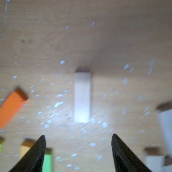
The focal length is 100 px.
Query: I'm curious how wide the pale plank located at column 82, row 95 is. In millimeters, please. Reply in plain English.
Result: The span of the pale plank located at column 82, row 95 from edge to edge is 33 millimeters.
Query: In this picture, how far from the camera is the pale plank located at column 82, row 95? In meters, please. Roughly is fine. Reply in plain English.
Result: The pale plank located at column 82, row 95 sits 0.18 meters from the camera.
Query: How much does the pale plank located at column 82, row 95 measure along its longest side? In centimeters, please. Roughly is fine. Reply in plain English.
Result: The estimate for the length of the pale plank located at column 82, row 95 is 10 centimeters.
